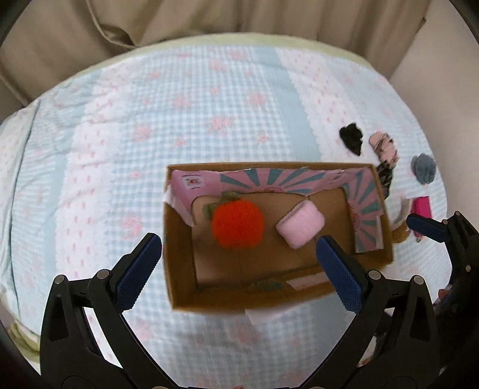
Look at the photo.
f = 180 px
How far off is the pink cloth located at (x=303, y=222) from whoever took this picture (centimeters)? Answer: 26.2 centimeters
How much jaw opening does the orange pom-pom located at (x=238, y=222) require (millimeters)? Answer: 70 millimeters
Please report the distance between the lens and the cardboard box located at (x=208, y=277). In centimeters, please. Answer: 25.2 centimeters
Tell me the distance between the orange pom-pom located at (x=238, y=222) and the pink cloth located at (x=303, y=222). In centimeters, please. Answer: 10.2 centimeters
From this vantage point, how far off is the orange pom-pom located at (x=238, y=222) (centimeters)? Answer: 23.3 centimeters
